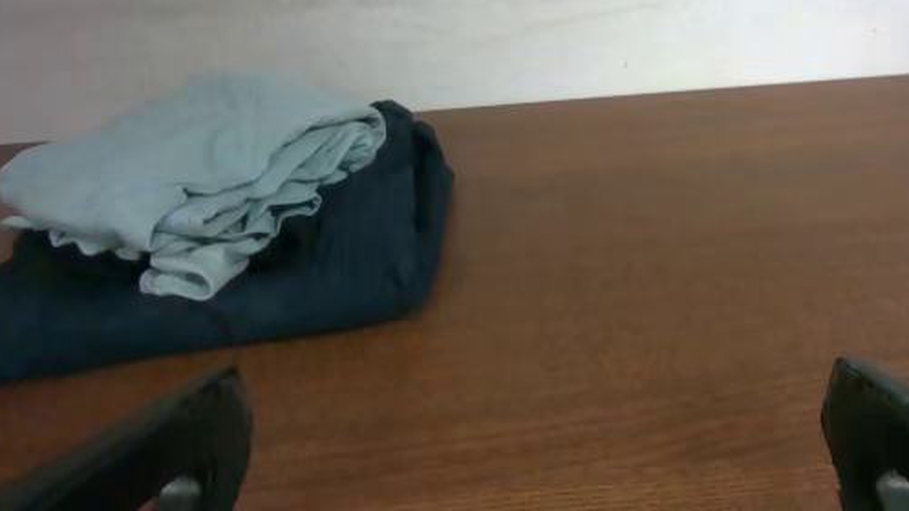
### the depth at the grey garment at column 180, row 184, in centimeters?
Approx. 32.3 centimetres.

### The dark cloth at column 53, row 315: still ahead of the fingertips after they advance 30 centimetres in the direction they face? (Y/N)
N.

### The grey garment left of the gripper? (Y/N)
Y.

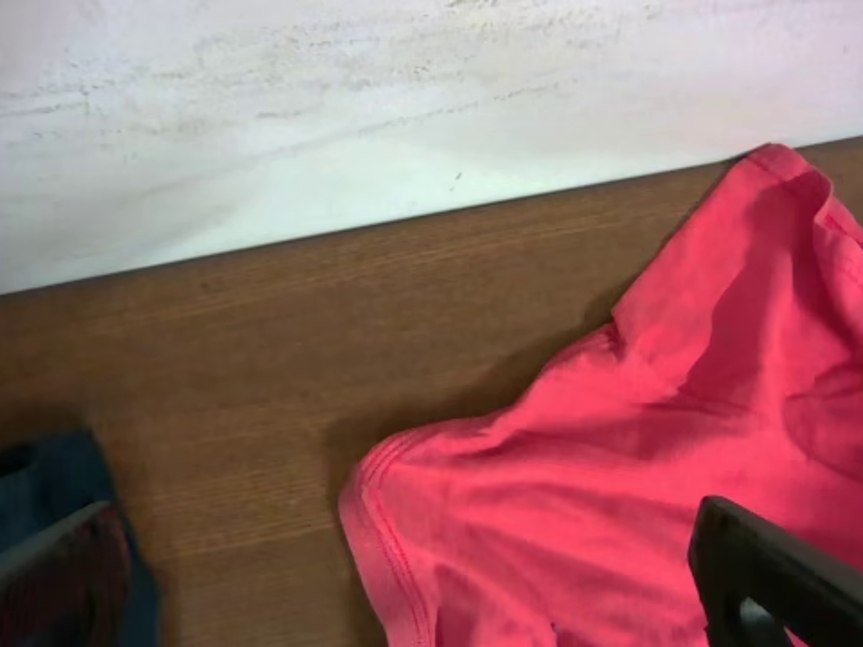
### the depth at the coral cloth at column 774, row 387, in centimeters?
Approx. 28.8 centimetres.

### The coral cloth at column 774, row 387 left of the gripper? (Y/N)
N.

